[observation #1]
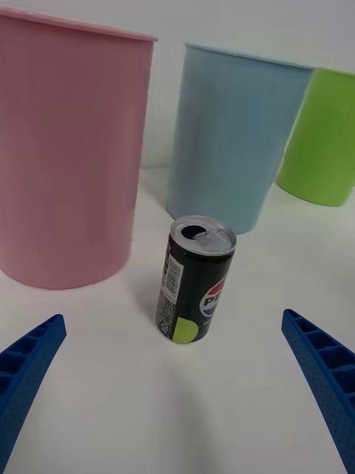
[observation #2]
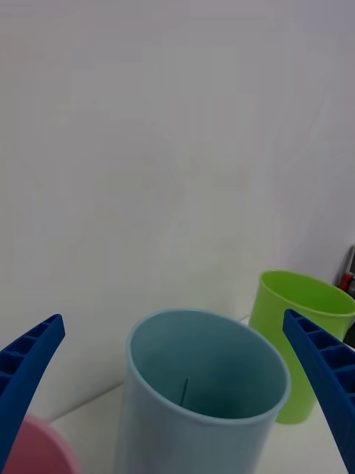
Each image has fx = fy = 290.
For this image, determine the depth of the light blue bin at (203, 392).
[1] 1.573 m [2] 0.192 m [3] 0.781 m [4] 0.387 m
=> 4
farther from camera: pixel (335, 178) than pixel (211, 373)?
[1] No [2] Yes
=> 2
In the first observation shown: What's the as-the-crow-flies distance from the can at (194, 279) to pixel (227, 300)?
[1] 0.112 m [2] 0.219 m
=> 1
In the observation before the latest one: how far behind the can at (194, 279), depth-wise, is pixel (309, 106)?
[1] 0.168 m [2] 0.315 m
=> 2
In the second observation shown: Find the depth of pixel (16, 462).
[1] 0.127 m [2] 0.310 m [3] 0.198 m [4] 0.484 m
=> 3
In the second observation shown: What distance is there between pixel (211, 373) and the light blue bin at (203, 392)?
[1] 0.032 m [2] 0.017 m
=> 1
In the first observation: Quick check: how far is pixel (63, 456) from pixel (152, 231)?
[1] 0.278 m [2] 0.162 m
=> 1
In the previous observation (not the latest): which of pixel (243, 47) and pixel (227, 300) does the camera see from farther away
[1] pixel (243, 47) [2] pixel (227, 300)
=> 1
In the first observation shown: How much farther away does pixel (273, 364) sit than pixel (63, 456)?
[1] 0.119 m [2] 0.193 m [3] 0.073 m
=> 3
